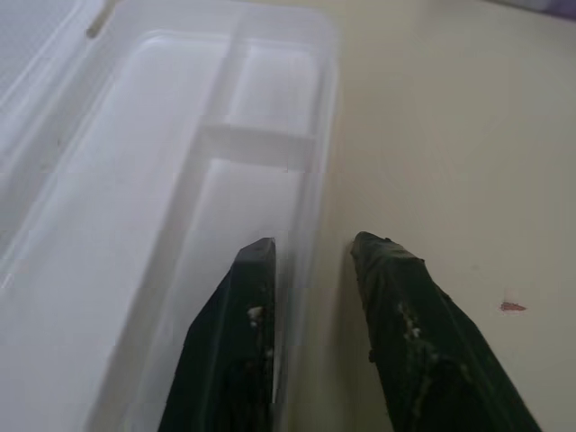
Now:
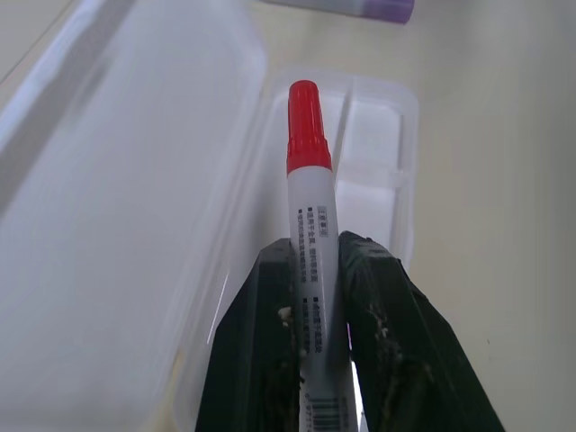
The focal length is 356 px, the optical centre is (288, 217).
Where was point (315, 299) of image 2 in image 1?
moved
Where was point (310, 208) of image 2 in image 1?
moved
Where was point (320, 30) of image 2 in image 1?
[463, 26]
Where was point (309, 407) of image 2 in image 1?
moved
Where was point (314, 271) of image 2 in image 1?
moved
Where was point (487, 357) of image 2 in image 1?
out of view
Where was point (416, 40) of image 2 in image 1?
out of view
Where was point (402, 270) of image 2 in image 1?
on the gripper
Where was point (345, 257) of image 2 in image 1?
on the gripper
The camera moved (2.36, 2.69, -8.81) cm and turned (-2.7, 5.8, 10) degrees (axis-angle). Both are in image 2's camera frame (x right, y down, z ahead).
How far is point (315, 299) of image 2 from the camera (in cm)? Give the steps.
Same point in image 1: it moved, so can't triangulate
Depth ≈ 8.2 cm
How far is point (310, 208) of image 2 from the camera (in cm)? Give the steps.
Same point in image 1: it moved, so can't triangulate
Depth ≈ 9.3 cm
